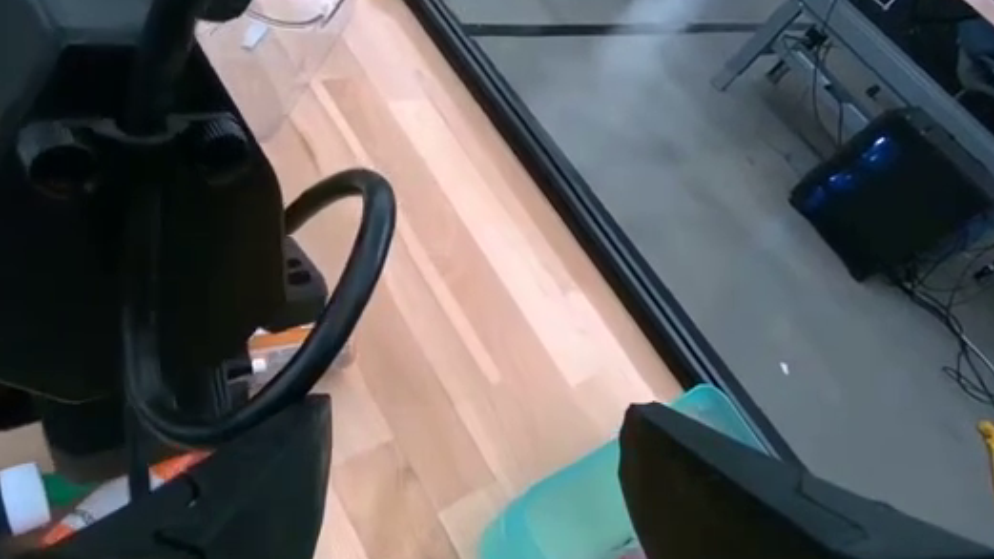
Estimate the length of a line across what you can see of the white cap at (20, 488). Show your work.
Real size ≈ 2.7 cm
Endpoints: (15, 466), (32, 529)
Size in the image = sqrt((32 - 15)^2 + (529 - 466)^2) = 65 px
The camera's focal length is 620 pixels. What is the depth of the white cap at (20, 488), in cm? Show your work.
Depth = focal length * real size / size in the image = 620 * 2.7 / 65 = 25.8 cm
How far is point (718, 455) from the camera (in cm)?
7.9
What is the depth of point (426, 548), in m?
0.335
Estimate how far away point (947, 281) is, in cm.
264.5
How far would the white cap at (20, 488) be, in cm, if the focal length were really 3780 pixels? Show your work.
Depth = focal length * real size / size in the image = 3780 * 2.7 / 65 = 157.0 cm
